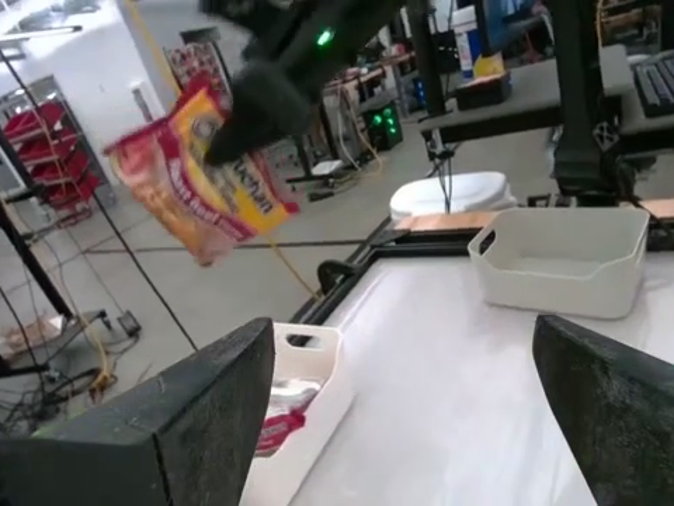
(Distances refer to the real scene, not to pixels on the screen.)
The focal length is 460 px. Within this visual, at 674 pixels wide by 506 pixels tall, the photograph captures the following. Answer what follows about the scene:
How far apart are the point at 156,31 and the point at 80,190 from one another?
2300 millimetres

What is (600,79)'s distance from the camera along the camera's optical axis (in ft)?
1.787

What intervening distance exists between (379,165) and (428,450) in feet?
14.498

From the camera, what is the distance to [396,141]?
16.531 feet

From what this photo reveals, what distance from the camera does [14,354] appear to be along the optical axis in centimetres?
275.0

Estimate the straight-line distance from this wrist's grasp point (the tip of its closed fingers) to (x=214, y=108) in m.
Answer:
0.303

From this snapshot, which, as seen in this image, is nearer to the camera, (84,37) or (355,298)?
(355,298)

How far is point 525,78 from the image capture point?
1.152 m

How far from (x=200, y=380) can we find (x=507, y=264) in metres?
0.640

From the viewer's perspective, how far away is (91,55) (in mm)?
5417

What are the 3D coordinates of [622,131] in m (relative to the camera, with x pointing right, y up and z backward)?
(0.574, 0.245, -0.868)

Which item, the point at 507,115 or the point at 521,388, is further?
the point at 507,115

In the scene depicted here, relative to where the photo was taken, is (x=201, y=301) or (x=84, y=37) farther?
(x=84, y=37)

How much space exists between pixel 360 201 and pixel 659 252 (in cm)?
326.6

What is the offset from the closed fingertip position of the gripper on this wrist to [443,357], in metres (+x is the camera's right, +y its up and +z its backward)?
(0.108, -0.104, -0.424)

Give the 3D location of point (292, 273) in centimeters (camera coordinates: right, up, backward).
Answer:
(-27.9, -13.1, -297.1)

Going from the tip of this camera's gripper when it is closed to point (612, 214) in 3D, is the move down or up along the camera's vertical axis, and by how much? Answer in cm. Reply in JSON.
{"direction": "up", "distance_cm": 7.1}

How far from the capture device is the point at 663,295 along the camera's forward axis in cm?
50.3

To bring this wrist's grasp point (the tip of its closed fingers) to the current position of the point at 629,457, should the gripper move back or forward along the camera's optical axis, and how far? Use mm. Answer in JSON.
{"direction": "back", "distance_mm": 37}

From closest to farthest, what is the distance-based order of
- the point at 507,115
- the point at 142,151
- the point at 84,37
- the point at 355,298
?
1. the point at 142,151
2. the point at 355,298
3. the point at 507,115
4. the point at 84,37

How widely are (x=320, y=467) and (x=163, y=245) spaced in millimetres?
4262

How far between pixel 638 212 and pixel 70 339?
3017 millimetres

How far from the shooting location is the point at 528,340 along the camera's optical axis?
1.673ft

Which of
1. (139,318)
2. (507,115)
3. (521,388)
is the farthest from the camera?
(139,318)

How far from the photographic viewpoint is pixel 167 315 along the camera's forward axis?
9.728 ft

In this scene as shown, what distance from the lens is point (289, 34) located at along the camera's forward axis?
0.333 metres

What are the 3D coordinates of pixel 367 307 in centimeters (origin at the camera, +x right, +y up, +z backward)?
(4.7, -8.2, -68.7)
